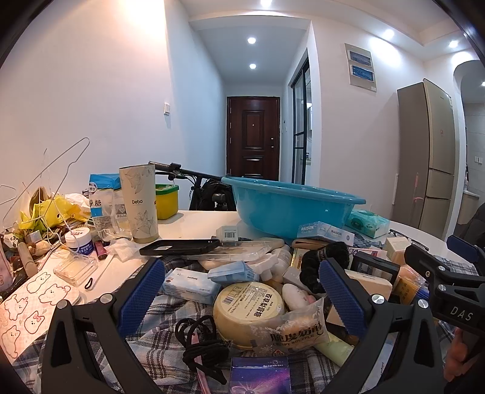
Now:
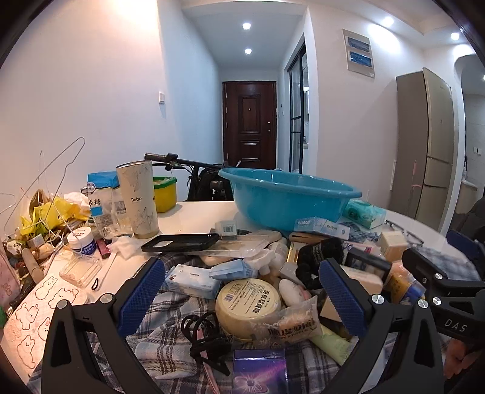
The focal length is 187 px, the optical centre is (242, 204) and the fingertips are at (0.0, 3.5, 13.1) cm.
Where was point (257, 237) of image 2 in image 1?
[260, 243]
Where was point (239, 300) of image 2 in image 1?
[239, 303]
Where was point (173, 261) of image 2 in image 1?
[171, 265]
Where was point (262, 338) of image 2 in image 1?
[263, 344]
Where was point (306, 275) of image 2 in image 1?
[310, 278]
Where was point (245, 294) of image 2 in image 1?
[245, 297]
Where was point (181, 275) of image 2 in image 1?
[179, 278]
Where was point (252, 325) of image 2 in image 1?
[252, 330]
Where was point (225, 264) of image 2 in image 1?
[225, 265]
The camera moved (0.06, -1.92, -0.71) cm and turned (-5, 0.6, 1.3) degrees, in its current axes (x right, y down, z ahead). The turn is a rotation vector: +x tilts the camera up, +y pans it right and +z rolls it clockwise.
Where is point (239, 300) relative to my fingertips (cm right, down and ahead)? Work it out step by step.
Same point in image 1: (239, 303)
Lens distortion: large, but it has little effect on this depth
Without the rotation = (239, 303) rotated by (5, -0.6, -1.3) degrees = (239, 283)
Shift in y = 283 - 300 = -17 px
Pixels from centre = 283 - 204 = 79 px
Depth = (focal length × move down - pixels from centre × move ahead) / shift = (187 × (-1.92) - 79 × (-0.71)) / (-17) = (-359.04 - (-56.09)) / (-17) = -302.95 / (-17) = 17.8 cm
Right of the camera ≈ -0.3 cm
Down from the camera ≈ 10.1 cm
Offset = (right, down, depth) - fingertips = (-0.3, 10.1, 17.8) - (0.0, 3.5, 13.1) = (-0.3, 6.6, 4.7) cm
Between the fingers? no
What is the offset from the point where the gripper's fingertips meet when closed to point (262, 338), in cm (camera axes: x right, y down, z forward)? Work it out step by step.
Same point in image 1: (263, 344)
Lens distortion: large, but it has little effect on this depth
Without the rotation = (263, 344) rotated by (5, -0.6, -1.3) degrees = (263, 319)
Shift in y = 319 - 338 = -19 px
Pixels from centre = 319 - 204 = 115 px
Depth = (focal length × move down - pixels from centre × move ahead) / shift = (187 × (-1.92) - 115 × (-0.71)) / (-19) = (-359.04 - (-81.65)) / (-19) = -277.39 / (-19) = 14.6 cm
Right of the camera ≈ 1.9 cm
Down from the camera ≈ 12.9 cm
Offset = (right, down, depth) - fingertips = (1.9, 12.9, 14.6) - (0.0, 3.5, 13.1) = (1.9, 9.4, 1.5) cm
Between the fingers? no
